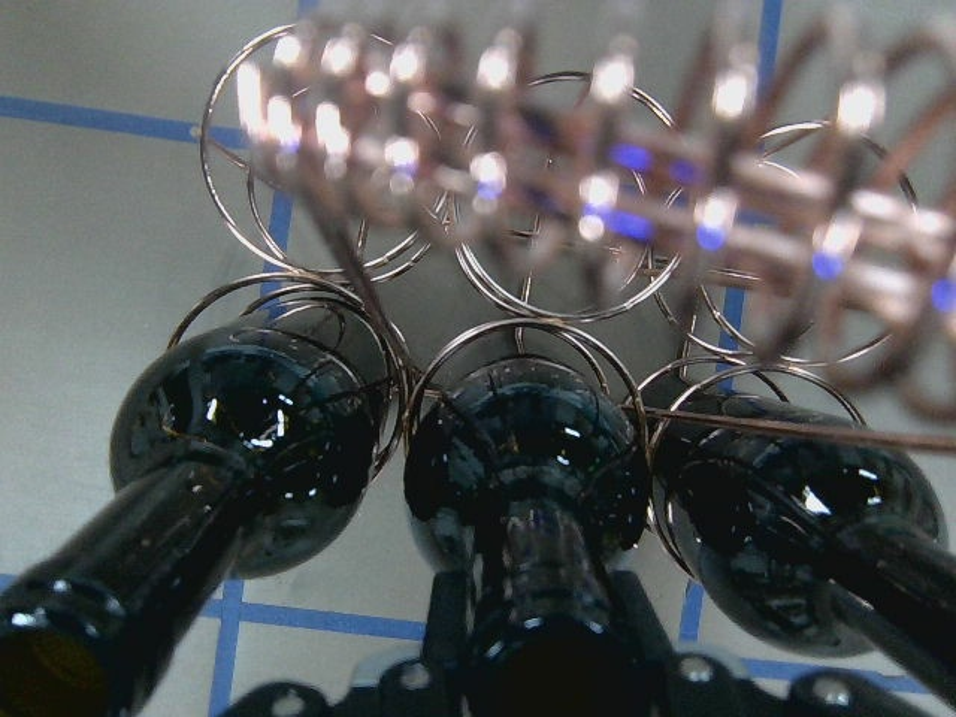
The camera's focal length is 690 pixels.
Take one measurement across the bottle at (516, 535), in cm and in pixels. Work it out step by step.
Real size ≈ 6.1 cm
Edge pixels: (427, 537), (639, 533)
Size in pixels = √((639 - 427)² + (537 - 533)²) = 212 px
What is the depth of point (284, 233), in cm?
34.6
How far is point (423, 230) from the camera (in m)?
0.348
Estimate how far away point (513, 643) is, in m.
0.115
